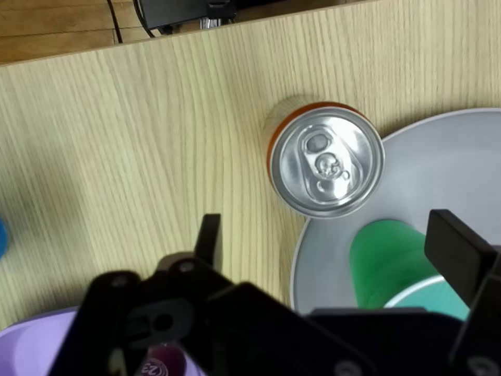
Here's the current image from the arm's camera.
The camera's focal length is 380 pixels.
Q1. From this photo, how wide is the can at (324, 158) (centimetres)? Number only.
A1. 5.5

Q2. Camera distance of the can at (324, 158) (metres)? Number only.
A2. 0.178

